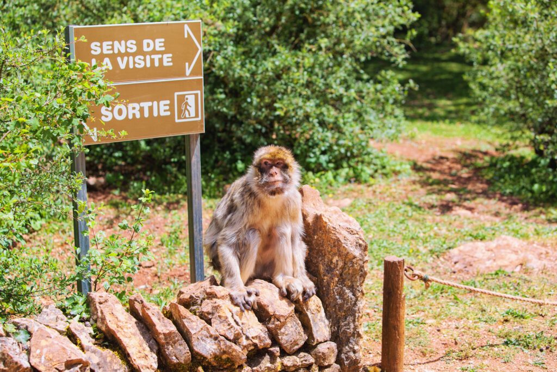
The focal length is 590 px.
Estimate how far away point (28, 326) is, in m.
3.672
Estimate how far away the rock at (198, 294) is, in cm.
426.2
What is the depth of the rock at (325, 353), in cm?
452.0
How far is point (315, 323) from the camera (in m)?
4.512
